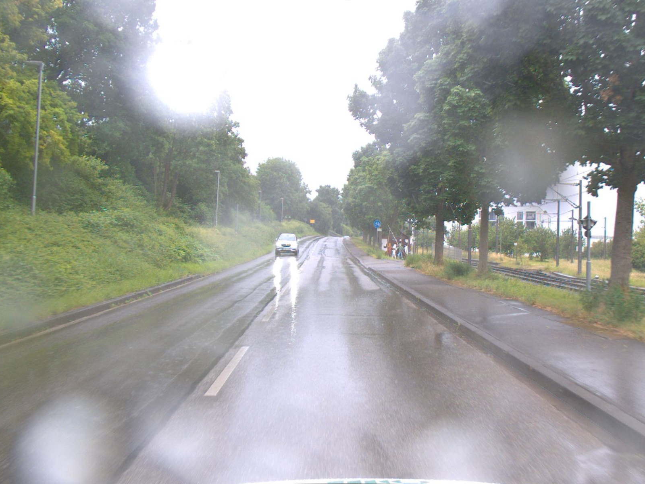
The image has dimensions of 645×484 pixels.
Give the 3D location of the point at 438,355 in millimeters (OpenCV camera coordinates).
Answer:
(1576, 1471, 8794)

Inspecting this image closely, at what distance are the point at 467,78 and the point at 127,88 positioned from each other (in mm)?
26013

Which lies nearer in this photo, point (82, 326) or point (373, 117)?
point (82, 326)

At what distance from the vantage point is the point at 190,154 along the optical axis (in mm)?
55695

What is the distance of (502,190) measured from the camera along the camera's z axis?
2028 centimetres

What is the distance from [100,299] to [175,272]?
25.9 feet

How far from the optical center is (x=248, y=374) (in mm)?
7386

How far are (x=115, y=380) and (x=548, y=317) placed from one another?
758 cm

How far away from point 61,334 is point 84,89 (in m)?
33.9

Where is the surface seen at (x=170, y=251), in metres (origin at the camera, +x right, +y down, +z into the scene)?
(-5.93, 0.36, 25.60)

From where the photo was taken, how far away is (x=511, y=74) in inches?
481

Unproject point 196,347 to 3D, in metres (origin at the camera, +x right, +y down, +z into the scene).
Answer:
(-1.82, 1.44, 9.45)

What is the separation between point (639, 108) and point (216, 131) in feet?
183

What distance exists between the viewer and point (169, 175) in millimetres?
57273

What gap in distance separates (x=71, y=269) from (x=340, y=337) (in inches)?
311

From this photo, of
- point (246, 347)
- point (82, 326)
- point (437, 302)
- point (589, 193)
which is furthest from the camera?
point (437, 302)

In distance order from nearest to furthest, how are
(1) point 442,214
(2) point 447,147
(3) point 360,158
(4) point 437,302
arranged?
(4) point 437,302 < (2) point 447,147 < (1) point 442,214 < (3) point 360,158

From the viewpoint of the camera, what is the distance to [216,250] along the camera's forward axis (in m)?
34.3

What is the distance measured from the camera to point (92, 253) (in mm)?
18717

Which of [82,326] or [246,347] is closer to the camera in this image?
[246,347]

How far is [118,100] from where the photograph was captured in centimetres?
3587

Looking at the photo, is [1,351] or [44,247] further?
[44,247]

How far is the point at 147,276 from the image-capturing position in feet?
63.0
